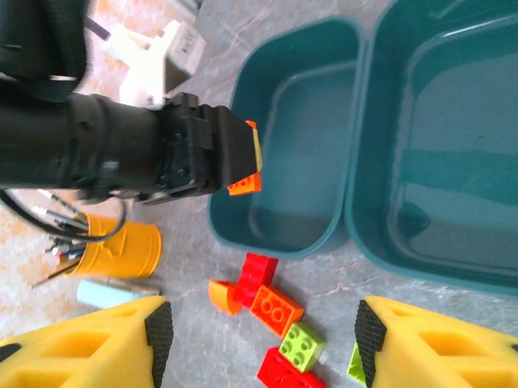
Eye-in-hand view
Prompt: In the photo, do the fingertips sit to the right or to the left of the pale blue tube at (109, 293)?
A: left B: right
Response: B: right

Prompt: camera frame: the location of the yellow pen cup at (121, 250) relative to the pale blue tube at (109, 293), as left/right, up/down, forward/back distances?
A: right by 0.9 inches, then down by 2.5 inches, then back by 0.5 inches B: left by 0.9 inches, then up by 2.5 inches, then back by 0.5 inches C: left by 0.9 inches, then down by 2.5 inches, then back by 0.5 inches D: right by 0.9 inches, then up by 2.5 inches, then back by 0.5 inches
Response: D: right by 0.9 inches, then up by 2.5 inches, then back by 0.5 inches

